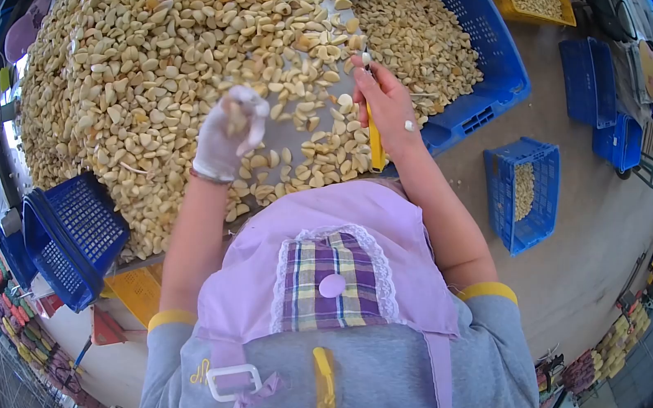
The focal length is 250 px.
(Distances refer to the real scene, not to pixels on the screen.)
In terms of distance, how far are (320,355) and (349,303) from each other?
52mm

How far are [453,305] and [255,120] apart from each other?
0.993ft

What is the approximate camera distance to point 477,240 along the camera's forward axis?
30.9 cm

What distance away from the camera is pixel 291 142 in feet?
1.363

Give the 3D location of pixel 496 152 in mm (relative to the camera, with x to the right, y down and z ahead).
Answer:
(899, -274, 1093)

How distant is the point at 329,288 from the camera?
170 mm

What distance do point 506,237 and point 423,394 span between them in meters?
1.345

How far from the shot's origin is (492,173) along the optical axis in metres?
1.147

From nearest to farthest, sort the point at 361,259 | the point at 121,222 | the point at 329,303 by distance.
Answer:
the point at 329,303 → the point at 361,259 → the point at 121,222

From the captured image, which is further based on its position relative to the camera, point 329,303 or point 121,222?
point 121,222

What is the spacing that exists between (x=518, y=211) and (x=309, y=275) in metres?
1.578

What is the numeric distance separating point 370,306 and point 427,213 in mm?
204

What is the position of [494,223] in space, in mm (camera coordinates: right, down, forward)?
(1016, 114, 1284)

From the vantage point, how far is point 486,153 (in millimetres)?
1128

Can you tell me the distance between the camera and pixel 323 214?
0.280m

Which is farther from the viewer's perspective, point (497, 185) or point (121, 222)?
point (497, 185)

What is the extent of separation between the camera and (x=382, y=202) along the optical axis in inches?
10.96

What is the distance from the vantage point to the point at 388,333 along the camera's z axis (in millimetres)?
163

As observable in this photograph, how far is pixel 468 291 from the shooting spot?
25.3 centimetres

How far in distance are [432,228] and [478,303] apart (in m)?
0.127

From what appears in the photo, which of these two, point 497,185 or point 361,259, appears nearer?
point 361,259

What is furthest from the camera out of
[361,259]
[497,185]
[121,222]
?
[497,185]

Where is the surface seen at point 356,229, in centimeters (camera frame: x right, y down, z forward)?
(3.0, 2.5, 25.1)
